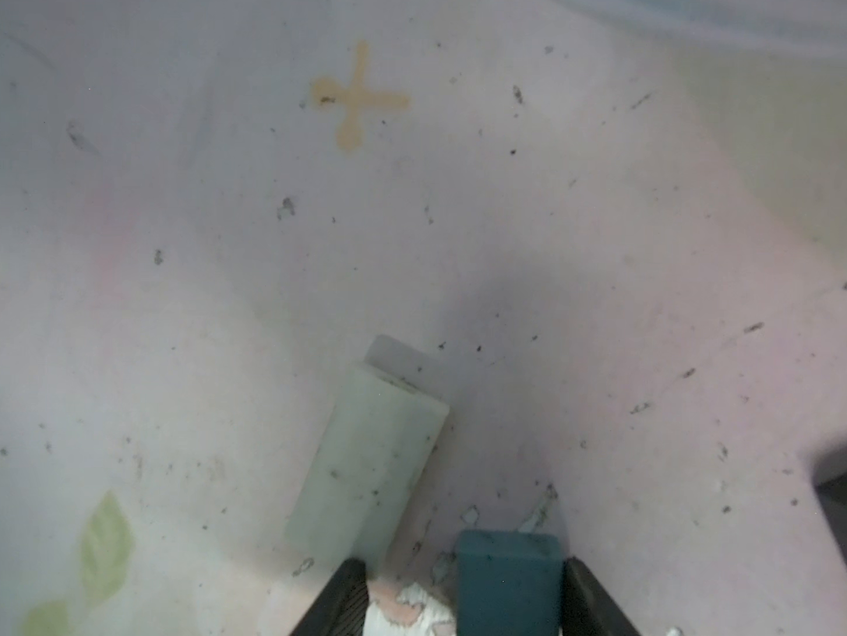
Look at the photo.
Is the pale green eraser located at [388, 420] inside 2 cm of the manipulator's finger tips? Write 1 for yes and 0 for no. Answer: 0
